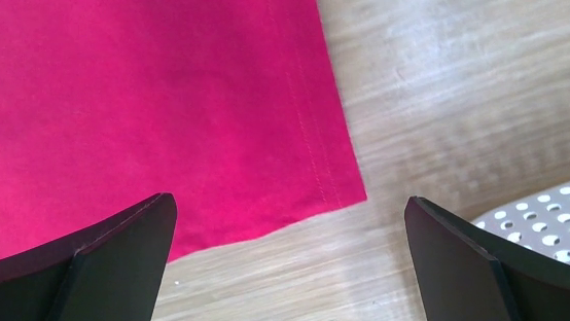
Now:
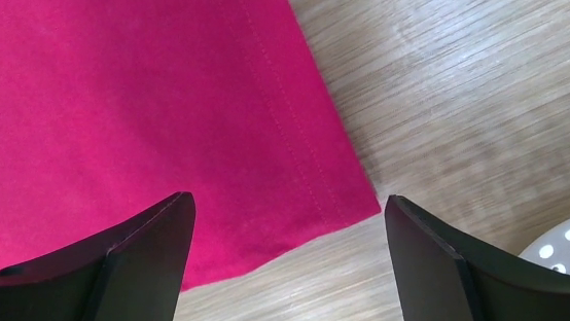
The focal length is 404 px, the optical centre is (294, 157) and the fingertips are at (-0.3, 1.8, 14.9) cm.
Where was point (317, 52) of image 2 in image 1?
[338, 77]
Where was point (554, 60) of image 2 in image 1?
[498, 104]
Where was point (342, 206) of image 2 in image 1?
[339, 192]
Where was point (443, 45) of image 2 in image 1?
[425, 84]
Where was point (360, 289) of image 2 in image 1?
[341, 263]
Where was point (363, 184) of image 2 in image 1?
[357, 177]
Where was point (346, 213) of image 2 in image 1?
[341, 198]
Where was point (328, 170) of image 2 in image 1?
[333, 163]
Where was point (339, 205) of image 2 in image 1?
[337, 191]
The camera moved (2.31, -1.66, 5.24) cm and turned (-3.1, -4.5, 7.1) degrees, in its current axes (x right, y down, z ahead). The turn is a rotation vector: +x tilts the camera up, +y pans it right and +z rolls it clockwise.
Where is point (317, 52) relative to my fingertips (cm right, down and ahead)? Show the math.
Match in image 1: (338, 77)
Lens distortion: small
Without the rotation = (338, 77) rotated by (3.1, 4.5, -7.1) degrees = (359, 46)
Disparity in x = 359 - 317 = 42 px
Pixels from centre = 359 - 294 = 65 px
Depth = (focal length * move right - pixels from centre * move ahead) / disparity = (404 * 2.31 - 65 * 5.24) / 42 = (933.24 - 340.6) / 42 = 592.64 / 42 = 14.1 cm
Right of the camera = (x - centre x) * depth / focal length = (317 - 294) * 14.1 / 404 = 0.8 cm
Down from the camera = (y - centre y) * depth / focal length = (52 - 157) * 14.1 / 404 = -3.7 cm
From the fingertips = (right, down, depth) - fingertips = (0.8, -3.7, 14.1) - (-0.3, 1.8, 14.9) = (1.1, -5.5, -0.8) cm
Is that point where the fingertips would close? no
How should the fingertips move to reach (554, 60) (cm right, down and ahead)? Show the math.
Match in image 1: (498, 104)
Lens distortion: small
Without the rotation = (498, 104) rotated by (3.1, 4.5, -7.1) degrees = (532, 50)
Disparity in x = 532 - 554 = -22 px
Pixels from centre = 532 - 294 = 238 px
Depth = (focal length * move right - pixels from centre * move ahead) / disparity = (404 * 2.31 - 238 * 5.24) / (-22) = (933.24 - 1247.12) / (-22) = -313.88 / (-22) = 14.3 cm
Right of the camera = (x - centre x) * depth / focal length = (554 - 294) * 14.3 / 404 = 9.2 cm
Down from the camera = (y - centre y) * depth / focal length = (60 - 157) * 14.3 / 404 = -3.4 cm
From the fingertips = (right, down, depth) - fingertips = (9.2, -3.4, 14.3) - (-0.3, 1.8, 14.9) = (9.5, -5.2, -0.6) cm
Is that point where the fingertips would close? no
